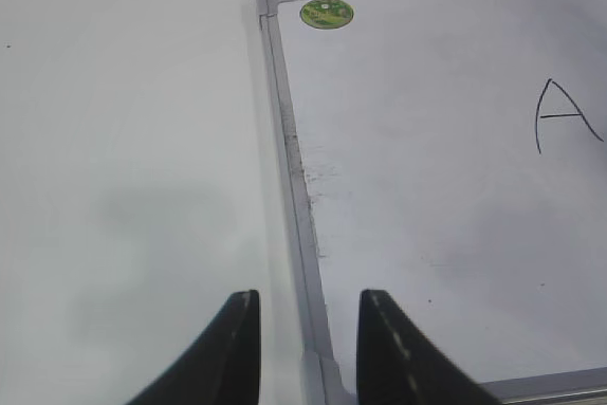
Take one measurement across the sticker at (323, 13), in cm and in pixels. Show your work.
True span ~ 5.4 cm
Edge pixels: (300, 13), (353, 13)
Span in the image = 353 - 300 = 53 px
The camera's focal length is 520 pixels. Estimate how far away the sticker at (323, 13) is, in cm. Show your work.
Distance from the camera = focal length * true span / span in the image = 520 * 5.4 / 53 = 53.0 cm
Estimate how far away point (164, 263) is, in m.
0.358
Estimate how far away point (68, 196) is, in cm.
39.6
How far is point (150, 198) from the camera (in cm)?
39.4
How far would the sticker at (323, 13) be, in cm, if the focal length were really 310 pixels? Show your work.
Distance from the camera = focal length * true span / span in the image = 310 * 5.4 / 53 = 31.6 cm
